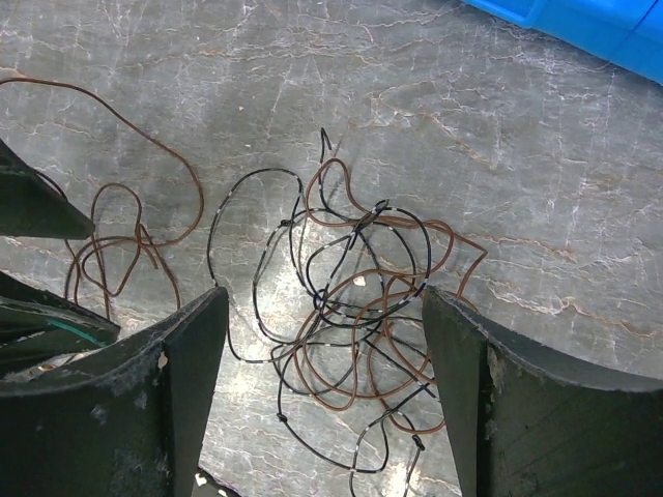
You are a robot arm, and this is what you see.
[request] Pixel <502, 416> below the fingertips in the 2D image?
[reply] Yes.
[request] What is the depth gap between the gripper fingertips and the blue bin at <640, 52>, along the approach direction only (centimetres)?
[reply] 9.8 cm forward.
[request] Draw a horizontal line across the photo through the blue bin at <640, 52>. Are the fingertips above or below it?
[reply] In the photo, the fingertips are below the blue bin at <640, 52>.
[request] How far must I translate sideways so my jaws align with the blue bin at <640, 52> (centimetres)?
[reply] 14.1 cm right, more or less.
